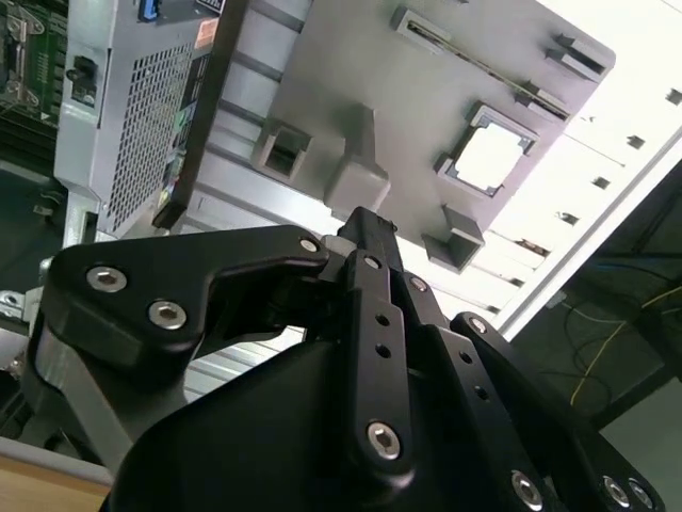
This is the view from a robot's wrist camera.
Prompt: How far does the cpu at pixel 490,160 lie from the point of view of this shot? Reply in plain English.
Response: Somewhere near 33.7 cm.

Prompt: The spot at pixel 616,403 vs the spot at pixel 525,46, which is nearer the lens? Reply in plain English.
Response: The spot at pixel 525,46 is nearer the lens.

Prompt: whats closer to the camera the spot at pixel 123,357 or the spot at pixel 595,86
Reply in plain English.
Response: The spot at pixel 123,357.

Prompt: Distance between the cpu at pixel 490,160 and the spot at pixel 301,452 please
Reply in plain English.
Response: Around 31.9 cm.

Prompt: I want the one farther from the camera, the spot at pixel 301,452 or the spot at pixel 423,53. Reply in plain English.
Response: The spot at pixel 423,53 is farther.

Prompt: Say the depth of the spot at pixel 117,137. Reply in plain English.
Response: Estimated at 21.0 cm.

